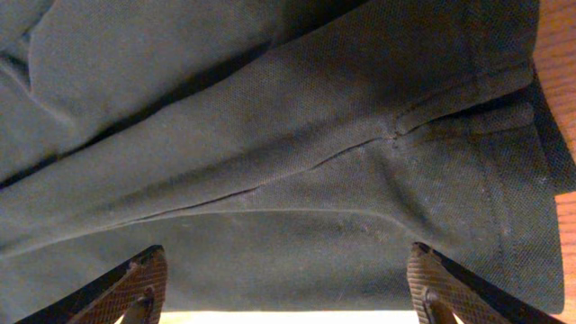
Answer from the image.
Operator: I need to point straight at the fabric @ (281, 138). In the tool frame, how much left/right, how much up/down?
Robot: left 0.2 centimeters, up 2.1 centimeters
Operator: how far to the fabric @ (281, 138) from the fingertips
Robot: 6.9 centimeters
